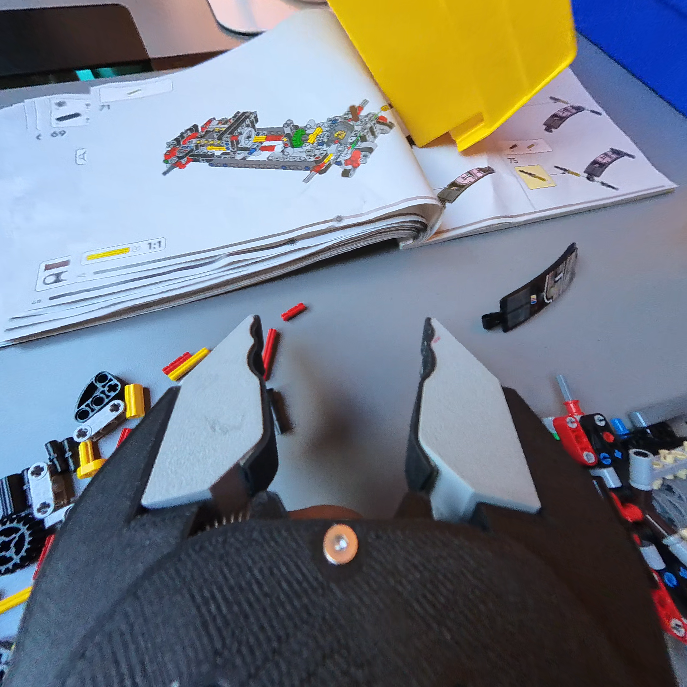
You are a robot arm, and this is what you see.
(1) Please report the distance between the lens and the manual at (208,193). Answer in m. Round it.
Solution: 0.18 m
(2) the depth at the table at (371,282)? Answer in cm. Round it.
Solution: 19 cm
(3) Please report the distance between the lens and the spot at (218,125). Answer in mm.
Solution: 205 mm
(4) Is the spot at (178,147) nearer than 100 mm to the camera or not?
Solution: nope
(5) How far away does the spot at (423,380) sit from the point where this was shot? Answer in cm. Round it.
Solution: 10 cm
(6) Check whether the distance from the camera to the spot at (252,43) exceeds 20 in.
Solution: nope
